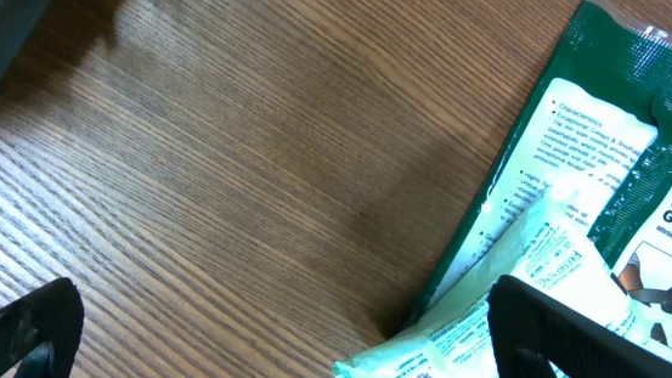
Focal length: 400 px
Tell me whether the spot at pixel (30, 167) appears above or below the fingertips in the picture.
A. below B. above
B
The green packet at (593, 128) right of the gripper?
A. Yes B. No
A
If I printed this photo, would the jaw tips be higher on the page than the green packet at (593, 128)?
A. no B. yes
A
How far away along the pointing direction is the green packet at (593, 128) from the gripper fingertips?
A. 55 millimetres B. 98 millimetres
B
